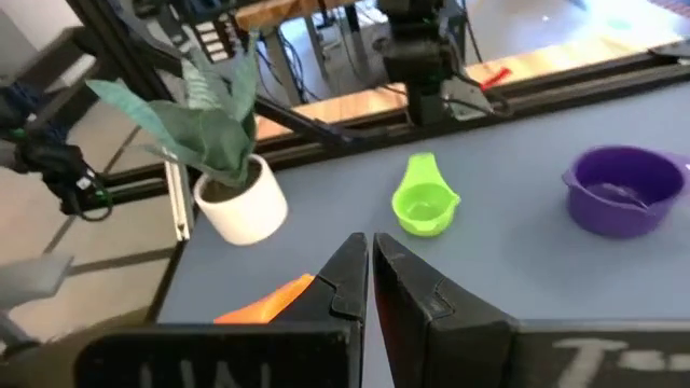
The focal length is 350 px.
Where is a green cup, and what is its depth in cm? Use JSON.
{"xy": [424, 203], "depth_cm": 40.9}
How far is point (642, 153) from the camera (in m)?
0.343
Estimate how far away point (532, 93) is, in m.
0.514
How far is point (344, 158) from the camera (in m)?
0.527
